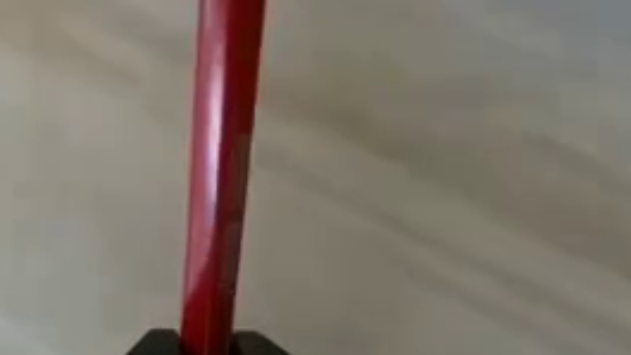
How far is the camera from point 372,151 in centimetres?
13.3

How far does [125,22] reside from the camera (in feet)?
0.428

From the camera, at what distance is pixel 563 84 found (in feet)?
0.430

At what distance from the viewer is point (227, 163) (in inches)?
3.77

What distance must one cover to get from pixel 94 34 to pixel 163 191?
1.18 inches

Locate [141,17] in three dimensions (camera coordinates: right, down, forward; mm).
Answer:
(-30, -27, 130)

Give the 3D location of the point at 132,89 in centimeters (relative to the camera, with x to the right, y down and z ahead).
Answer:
(-3.2, -1.5, 13.2)

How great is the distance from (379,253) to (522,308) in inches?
0.98

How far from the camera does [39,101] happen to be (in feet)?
0.436

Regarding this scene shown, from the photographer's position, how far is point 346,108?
5.21 inches

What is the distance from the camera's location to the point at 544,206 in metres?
0.134

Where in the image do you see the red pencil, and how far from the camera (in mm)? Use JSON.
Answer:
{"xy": [217, 158], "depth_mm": 95}

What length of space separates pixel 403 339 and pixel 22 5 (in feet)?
0.291

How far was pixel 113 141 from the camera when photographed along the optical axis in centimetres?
13.4
